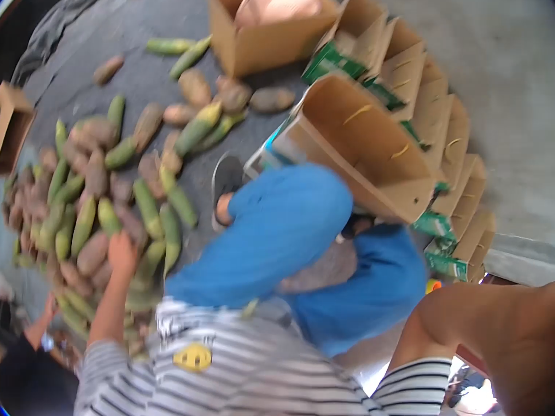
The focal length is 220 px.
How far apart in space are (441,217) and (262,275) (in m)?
0.711

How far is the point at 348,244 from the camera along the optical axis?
802 mm

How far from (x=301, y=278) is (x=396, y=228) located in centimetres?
38.0

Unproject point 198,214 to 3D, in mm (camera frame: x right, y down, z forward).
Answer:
(-256, 23, 695)

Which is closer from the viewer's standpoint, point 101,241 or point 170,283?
point 170,283

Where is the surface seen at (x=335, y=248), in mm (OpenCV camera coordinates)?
(207, 146, 783)

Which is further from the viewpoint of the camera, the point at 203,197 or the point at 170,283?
the point at 203,197

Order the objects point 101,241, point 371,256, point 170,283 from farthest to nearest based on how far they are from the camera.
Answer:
point 101,241
point 371,256
point 170,283

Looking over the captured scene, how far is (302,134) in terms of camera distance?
0.392 metres

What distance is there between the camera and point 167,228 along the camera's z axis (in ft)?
2.125

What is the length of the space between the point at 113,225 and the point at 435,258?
1293 mm

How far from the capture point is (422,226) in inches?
30.87

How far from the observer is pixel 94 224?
531mm

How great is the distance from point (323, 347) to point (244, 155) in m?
0.595

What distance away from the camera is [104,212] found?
0.546 metres

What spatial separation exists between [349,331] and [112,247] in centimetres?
58.7

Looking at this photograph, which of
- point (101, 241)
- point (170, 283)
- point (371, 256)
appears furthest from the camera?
point (101, 241)

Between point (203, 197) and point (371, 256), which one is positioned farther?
point (203, 197)

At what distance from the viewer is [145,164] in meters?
0.595

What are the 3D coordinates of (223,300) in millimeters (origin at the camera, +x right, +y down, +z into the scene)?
(-90, 156, 346)

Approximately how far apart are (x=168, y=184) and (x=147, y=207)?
0.106m

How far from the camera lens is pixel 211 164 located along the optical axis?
691 millimetres

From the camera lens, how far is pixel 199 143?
2.027ft
